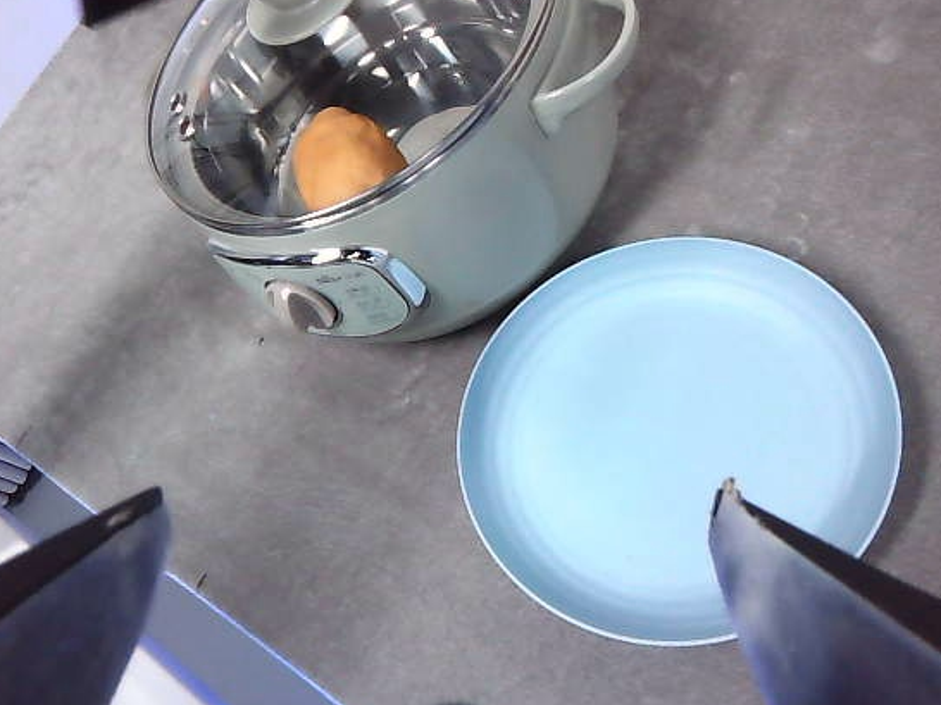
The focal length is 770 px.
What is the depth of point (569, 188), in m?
0.406
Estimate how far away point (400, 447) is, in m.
0.451
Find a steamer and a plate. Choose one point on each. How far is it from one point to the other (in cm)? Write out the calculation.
Steamer: pixel (464, 226), depth ≈ 37.7 cm
Plate: pixel (679, 433), depth ≈ 38.3 cm
Offset in the image plane ≈ 14.7 cm
Depth offset = 38.3 − 37.7 = 0.6 cm
Total distance = √(offset in the image plane² + depth offset²) = √(14.7² + 0.6²) = 14.7 cm
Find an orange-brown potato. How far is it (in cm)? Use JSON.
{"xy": [347, 154], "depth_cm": 41.1}
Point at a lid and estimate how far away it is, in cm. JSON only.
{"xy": [397, 52], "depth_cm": 51.4}
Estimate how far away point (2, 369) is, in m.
0.636
